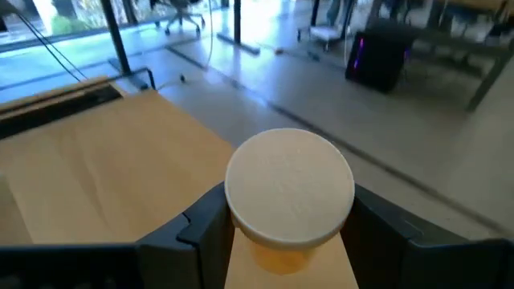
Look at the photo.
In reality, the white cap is 4.1cm wide.
